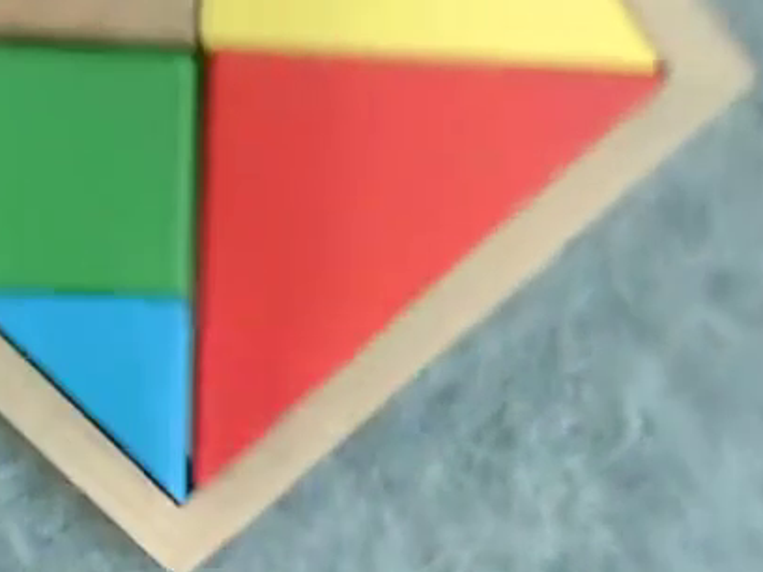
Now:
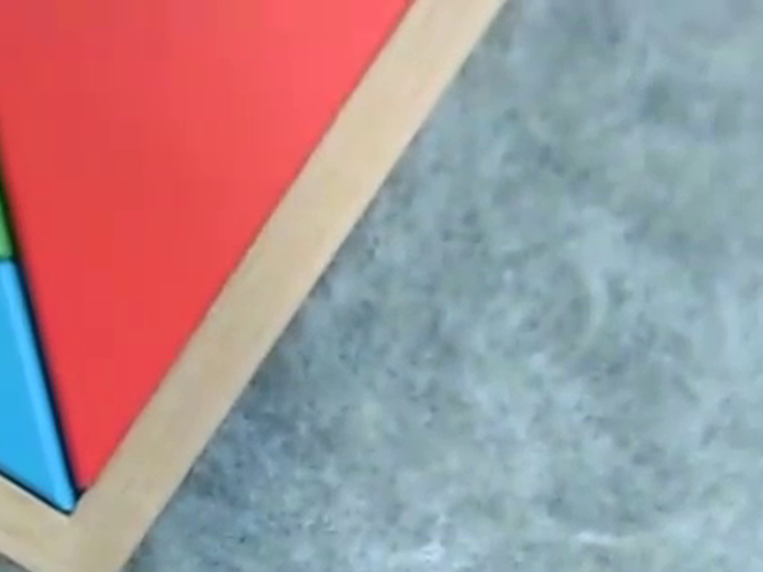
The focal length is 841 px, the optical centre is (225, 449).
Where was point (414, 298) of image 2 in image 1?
[490, 390]
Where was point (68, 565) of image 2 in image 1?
[163, 540]
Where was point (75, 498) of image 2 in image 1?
[187, 490]
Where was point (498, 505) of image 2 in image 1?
[512, 564]
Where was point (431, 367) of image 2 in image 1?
[489, 446]
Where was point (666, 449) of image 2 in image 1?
[654, 553]
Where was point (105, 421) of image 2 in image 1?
[227, 438]
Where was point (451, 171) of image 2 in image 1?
[547, 297]
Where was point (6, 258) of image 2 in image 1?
[184, 293]
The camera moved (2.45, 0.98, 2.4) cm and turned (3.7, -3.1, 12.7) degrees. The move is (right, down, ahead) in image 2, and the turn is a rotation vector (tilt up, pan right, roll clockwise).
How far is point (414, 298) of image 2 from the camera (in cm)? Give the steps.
In image 1: (490, 390)
Lens distortion: small
Corrected for the turn = (490, 390) rotated by (-3.7, 3.1, -12.7) degrees = (525, 381)
Parallax in x = 525 - 414 = 111 px
Pixels from centre = 525 - 225 = 300 px
Depth = (focal length × move right - pixels from centre × move ahead) / parallax = (841 × 2.45 - 300 × 2.4) / 111 = (2060.45 - 720) / 111 = 1340.45 / 111 = 12.1 cm
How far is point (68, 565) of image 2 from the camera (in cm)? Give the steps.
In image 1: (163, 540)
Lens distortion: small
Corrected for the turn = (163, 540) rotated by (-3.7, 3.1, -12.7) degrees = (236, 601)
Parallax in x = 236 - 68 = 168 px
Pixels from centre = 236 - 225 = 11 px
Depth = (focal length × move right - pixels from centre × move ahead) / parallax = (841 × 2.45 - 11 × 2.4) / 168 = (2060.45 - 26.4) / 168 = 2034.05 / 168 = 12.1 cm
